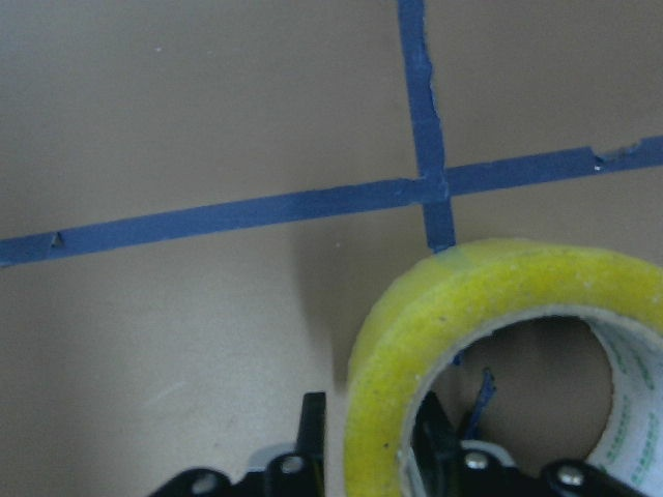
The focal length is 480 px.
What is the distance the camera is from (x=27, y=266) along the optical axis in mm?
175

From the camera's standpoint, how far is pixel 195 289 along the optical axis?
17.2 cm

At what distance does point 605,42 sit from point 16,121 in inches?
8.16

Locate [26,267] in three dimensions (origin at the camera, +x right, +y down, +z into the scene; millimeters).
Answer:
(-112, 6, 175)

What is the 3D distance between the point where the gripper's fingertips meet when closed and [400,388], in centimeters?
4.8

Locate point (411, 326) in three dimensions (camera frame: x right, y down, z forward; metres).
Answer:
(0.019, 0.019, 0.118)

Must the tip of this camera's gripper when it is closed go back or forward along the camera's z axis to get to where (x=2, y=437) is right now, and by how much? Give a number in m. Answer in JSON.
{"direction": "forward", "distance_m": 0.019}

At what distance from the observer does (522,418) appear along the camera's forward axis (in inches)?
6.60

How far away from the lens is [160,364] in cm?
17.4

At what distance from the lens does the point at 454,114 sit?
0.164 m

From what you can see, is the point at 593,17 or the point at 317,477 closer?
the point at 317,477

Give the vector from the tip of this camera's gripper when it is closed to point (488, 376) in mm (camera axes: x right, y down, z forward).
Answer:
(42, -14, 7)

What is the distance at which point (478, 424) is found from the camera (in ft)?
0.553

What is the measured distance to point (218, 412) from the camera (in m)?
0.174

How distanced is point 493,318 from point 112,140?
14.1 cm

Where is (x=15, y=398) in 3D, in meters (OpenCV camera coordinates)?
(-0.118, 0.055, 0.178)

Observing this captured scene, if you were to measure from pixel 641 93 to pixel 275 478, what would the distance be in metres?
0.164

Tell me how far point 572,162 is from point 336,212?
0.268 ft

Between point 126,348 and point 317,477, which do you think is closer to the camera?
point 317,477

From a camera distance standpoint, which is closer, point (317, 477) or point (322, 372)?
point (317, 477)

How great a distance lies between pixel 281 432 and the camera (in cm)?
17.3

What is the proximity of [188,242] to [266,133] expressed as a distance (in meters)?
0.048

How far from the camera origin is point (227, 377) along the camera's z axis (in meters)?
0.173

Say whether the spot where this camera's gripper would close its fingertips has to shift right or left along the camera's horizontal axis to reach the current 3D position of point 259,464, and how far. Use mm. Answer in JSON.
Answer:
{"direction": "left", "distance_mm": 38}

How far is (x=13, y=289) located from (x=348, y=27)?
0.153 metres
